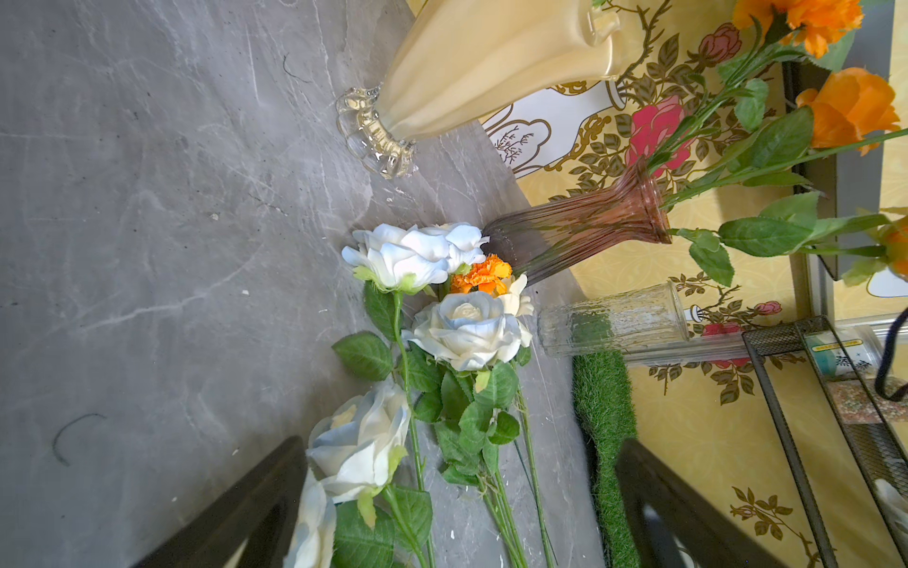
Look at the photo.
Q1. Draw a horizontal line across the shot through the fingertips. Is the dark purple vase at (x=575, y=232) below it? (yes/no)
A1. No.

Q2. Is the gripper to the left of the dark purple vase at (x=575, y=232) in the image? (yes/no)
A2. Yes.

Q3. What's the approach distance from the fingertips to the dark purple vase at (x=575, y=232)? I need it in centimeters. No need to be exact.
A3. 30

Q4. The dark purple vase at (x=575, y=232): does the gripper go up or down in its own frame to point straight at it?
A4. down

